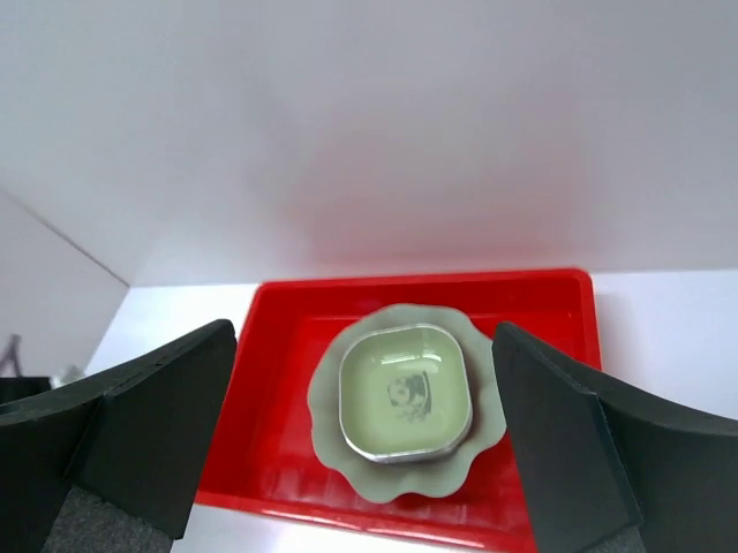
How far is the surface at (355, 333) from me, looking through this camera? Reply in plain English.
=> Along the camera's viewing axis, the surface at (355, 333) is 56.2cm out.
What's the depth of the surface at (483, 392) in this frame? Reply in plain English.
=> The z-distance from the camera to the surface at (483, 392) is 48.3cm.
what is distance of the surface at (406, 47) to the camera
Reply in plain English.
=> From the viewpoint of this photo, the surface at (406, 47) is 36.2cm away.
